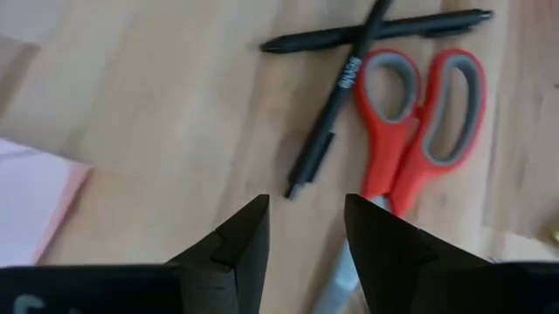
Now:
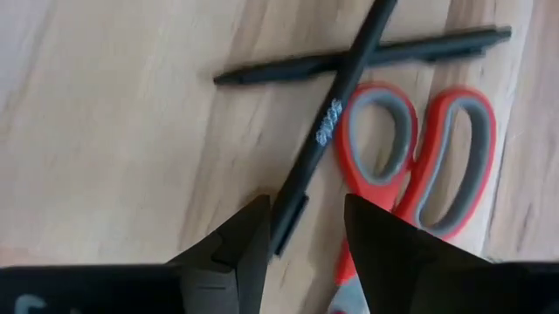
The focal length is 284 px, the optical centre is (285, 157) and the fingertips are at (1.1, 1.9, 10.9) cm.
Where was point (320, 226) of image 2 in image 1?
[346, 157]
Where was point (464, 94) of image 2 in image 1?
[458, 54]
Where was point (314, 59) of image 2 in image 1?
[336, 31]
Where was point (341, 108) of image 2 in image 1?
[360, 62]
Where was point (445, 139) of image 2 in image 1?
[444, 90]
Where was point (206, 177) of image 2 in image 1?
[251, 124]
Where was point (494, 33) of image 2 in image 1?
[480, 13]
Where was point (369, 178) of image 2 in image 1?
[383, 117]
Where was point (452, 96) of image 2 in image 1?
[448, 55]
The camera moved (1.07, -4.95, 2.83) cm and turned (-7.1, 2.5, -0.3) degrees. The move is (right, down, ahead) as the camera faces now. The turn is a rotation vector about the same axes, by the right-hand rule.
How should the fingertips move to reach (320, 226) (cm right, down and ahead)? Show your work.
Same point in image 1: (346, 157)
Lens distortion: small
Corrected for the turn = (346, 157) rotated by (7.1, -2.5, 0.3) degrees = (334, 122)
Shift in y = 122 - 226 = -104 px
Pixels from centre = 122 - 157 = -35 px
Depth = (focal length * move down - pixels from centre * move ahead) / shift = (284 * (-4.95) - (-35) * 2.83) / (-104) = (-1405.8 - (-99.05)) / (-104) = -1306.75 / (-104) = 12.6 cm
Right of the camera = (x - centre x) * depth / focal length = (320 - 285) * 12.6 / 284 = 1.6 cm
Down from the camera = (y - centre y) * depth / focal length = (226 - 157) * 12.6 / 284 = 3.1 cm
Offset = (right, down, depth) - fingertips = (1.6, 3.1, 12.6) - (1.1, 1.9, 10.9) = (0.5, 1.2, 1.7) cm
Between the fingers? maybe
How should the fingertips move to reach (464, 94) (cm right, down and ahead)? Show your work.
Same point in image 1: (458, 54)
Lens distortion: small
Corrected for the turn = (458, 54) rotated by (7.1, -2.5, 0.3) degrees = (451, 16)
Shift in y = 16 - 94 = -78 px
Pixels from centre = 16 - 157 = -141 px
Depth = (focal length * move down - pixels from centre * move ahead) / shift = (284 * (-4.95) - (-141) * 2.83) / (-78) = (-1405.8 - (-399.03)) / (-78) = -1006.77 / (-78) = 12.9 cm
Right of the camera = (x - centre x) * depth / focal length = (464 - 285) * 12.9 / 284 = 8.1 cm
Down from the camera = (y - centre y) * depth / focal length = (94 - 157) * 12.9 / 284 = -2.9 cm
Offset = (right, down, depth) - fingertips = (8.1, -2.9, 12.9) - (1.1, 1.9, 10.9) = (7.0, -4.8, 2.0) cm
Between the fingers? no
